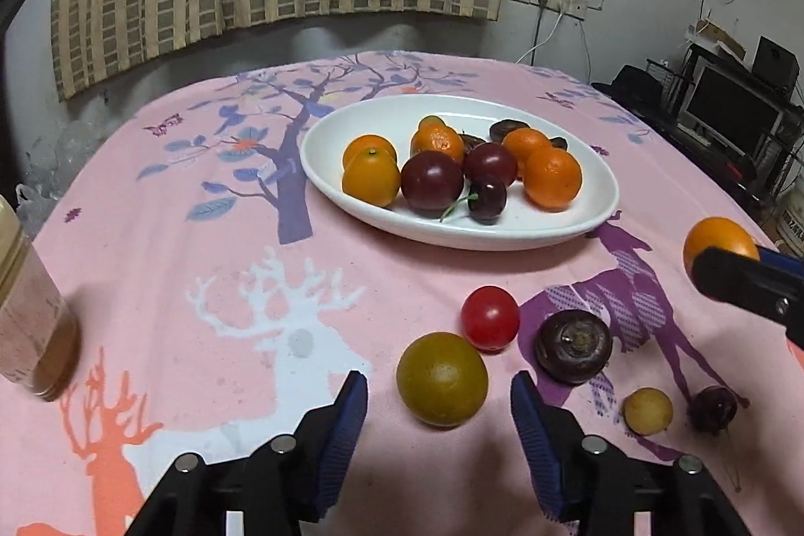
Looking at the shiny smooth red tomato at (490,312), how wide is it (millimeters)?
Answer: 28 mm
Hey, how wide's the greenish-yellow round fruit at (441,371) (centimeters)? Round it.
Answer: 4 cm
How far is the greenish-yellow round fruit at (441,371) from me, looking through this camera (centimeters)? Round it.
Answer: 12 cm
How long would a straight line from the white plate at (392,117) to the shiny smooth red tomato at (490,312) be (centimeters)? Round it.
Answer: 25 cm
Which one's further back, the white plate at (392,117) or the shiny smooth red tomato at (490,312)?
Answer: the white plate
